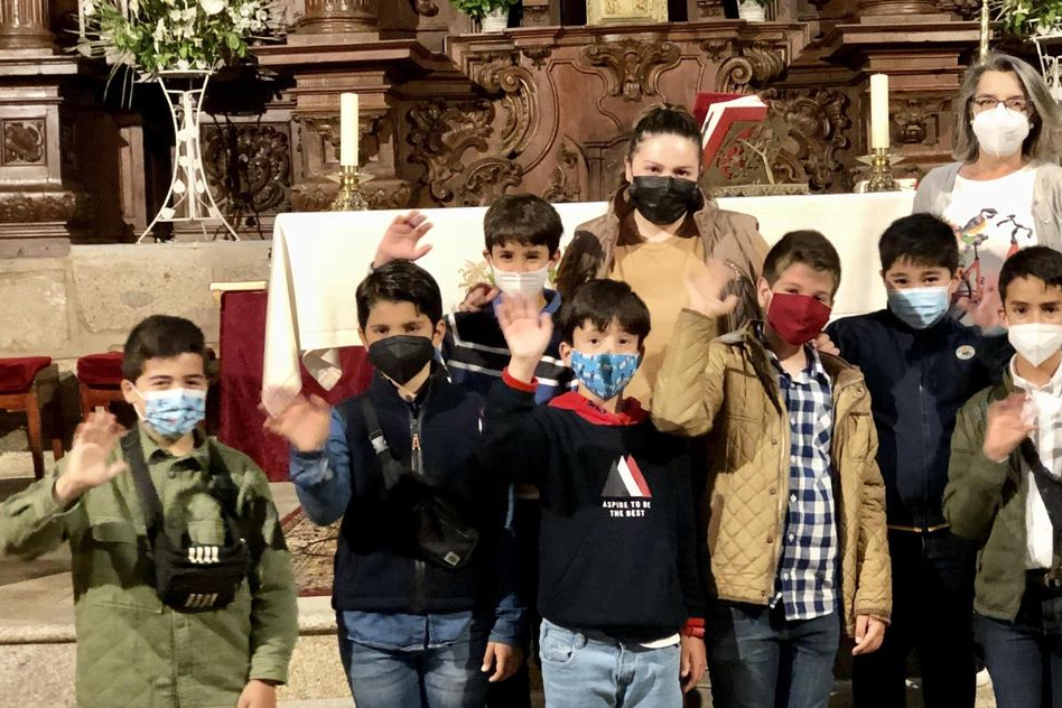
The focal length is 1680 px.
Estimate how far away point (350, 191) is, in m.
5.797
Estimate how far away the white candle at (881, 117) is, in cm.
568.0
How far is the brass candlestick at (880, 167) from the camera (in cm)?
571.9
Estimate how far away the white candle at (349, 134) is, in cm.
564.1
